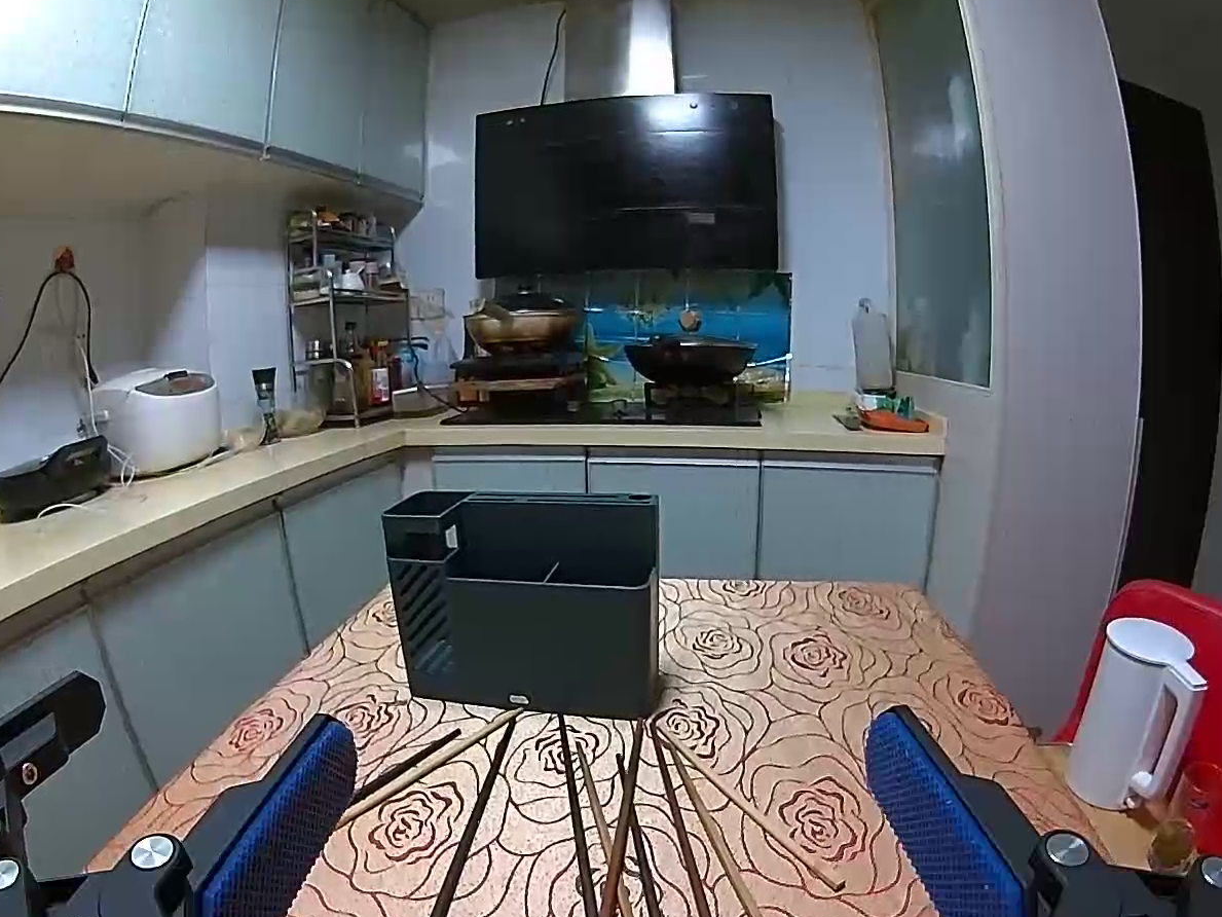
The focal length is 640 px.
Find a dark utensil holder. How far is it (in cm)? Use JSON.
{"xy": [522, 599], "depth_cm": 46.9}
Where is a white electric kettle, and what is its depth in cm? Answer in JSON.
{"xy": [1127, 743], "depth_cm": 55.9}
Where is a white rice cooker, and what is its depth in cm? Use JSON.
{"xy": [162, 418], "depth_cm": 100.2}
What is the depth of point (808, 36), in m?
1.375
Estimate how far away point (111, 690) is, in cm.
63.0
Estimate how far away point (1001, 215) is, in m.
0.787
